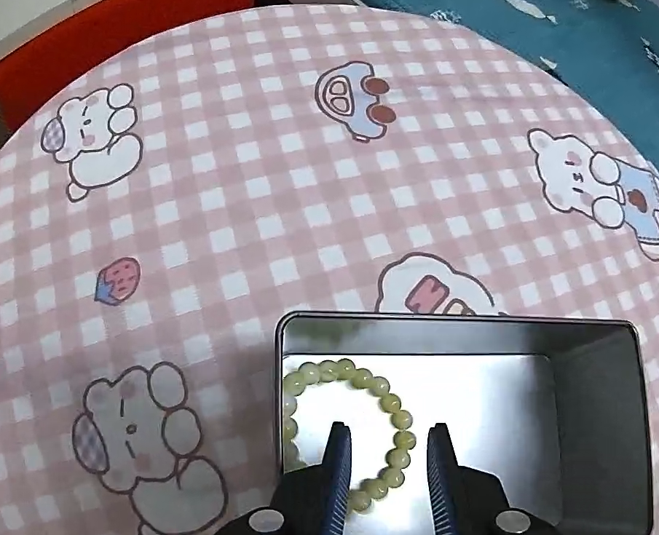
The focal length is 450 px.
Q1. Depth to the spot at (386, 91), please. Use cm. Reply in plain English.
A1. From the viewpoint of this photo, the spot at (386, 91) is 26.6 cm away.

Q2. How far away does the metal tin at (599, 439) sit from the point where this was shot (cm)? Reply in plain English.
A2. The metal tin at (599, 439) is at a depth of 16.3 cm.

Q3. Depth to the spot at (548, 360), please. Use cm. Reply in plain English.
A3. The spot at (548, 360) appears at a camera distance of 21.0 cm.

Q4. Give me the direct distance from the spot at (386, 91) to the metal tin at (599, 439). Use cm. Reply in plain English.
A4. The distance separating the spot at (386, 91) and the metal tin at (599, 439) is roughly 23.1 cm.

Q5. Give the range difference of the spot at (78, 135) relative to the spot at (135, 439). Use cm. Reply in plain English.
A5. In this image, the spot at (78, 135) is behind the spot at (135, 439) by roughly 5.4 cm.

